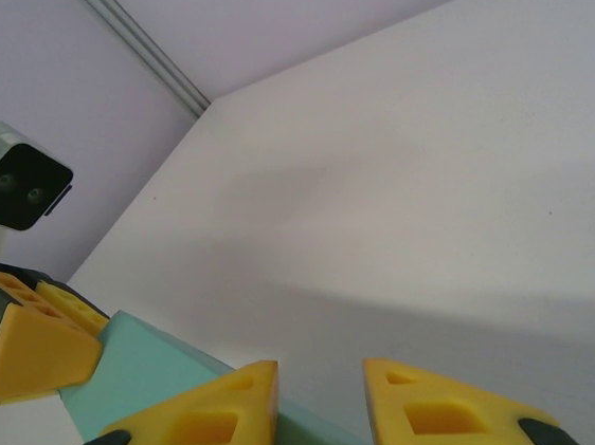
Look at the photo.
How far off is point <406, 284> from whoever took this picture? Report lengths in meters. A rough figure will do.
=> 0.23m.
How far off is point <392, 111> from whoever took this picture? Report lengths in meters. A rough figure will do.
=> 0.35m.
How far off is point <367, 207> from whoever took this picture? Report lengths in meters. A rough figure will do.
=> 0.29m.
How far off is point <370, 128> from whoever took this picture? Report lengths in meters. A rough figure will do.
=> 0.36m.
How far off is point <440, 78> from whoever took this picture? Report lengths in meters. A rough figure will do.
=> 0.34m.
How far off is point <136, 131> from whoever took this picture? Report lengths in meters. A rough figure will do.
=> 0.69m.
